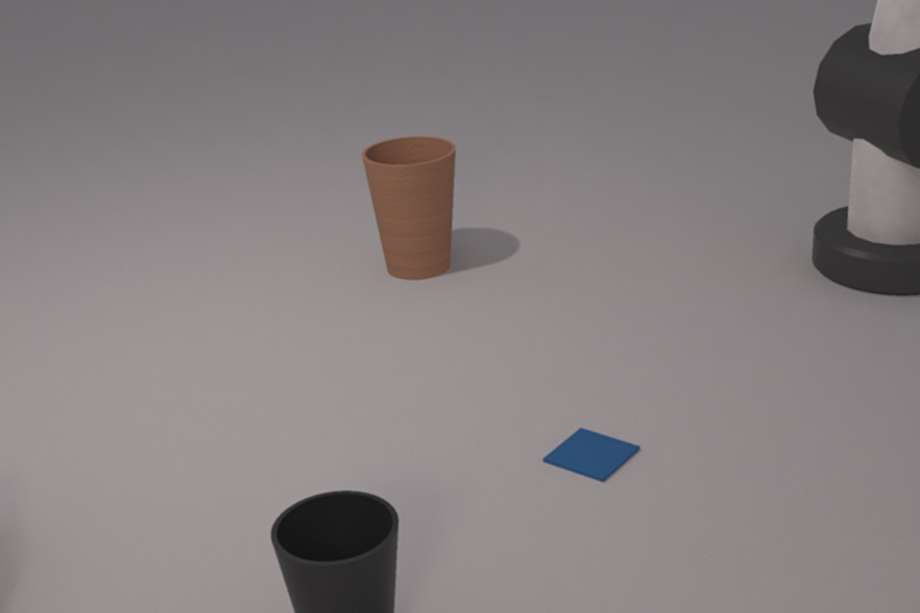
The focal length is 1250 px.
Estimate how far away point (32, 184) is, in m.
1.41
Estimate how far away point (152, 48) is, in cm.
200.8
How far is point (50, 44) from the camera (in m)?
2.08
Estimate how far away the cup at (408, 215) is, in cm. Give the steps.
Physical size ≈ 12.8 cm
Edges: (408, 137), (408, 279)
Apparent size = 279 - 137 = 142 px
Depth = focal length * physical size / apparent size = 1250 * 12.8 / 142 = 112.7 cm
